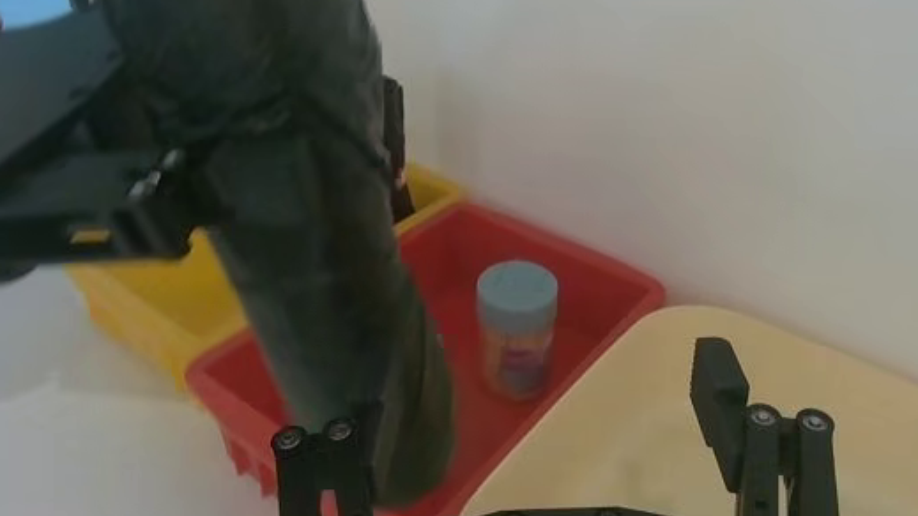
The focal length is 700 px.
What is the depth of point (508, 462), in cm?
32.2
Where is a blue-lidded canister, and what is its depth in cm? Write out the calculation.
Position in the image: (517, 292)
Opposite edges: (518, 262), (518, 398)
Size in pixels = 398 - 262 = 136 px
Physical size ≈ 8.6 cm
Depth = focal length * physical size / size in pixels = 700 * 8.6 / 136 = 44.3 cm
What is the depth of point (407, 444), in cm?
19.8
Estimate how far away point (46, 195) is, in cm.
14.2
